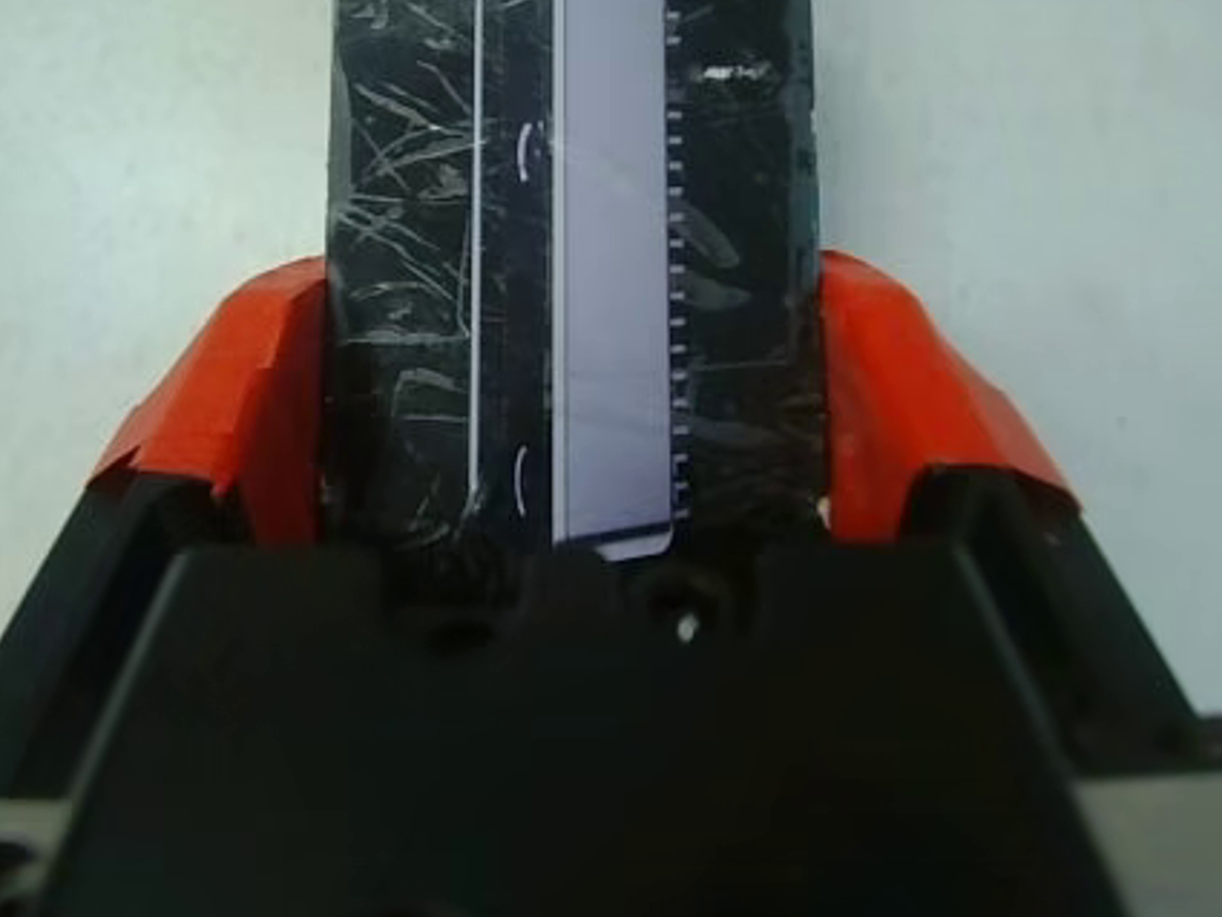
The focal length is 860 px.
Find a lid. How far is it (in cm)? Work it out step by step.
Location: (570, 125)
Endpoints: (333, 152), (813, 135)
Span in the image = √((813 - 333)² + (152 - 135)²) = 480 px
True span ≈ 6.1 cm
Distance from the camera = focal length × true span / span in the image = 860 × 6.1 / 480 = 10.9 cm
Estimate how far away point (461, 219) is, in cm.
10.9
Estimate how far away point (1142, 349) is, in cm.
13.9
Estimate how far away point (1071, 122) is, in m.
0.153
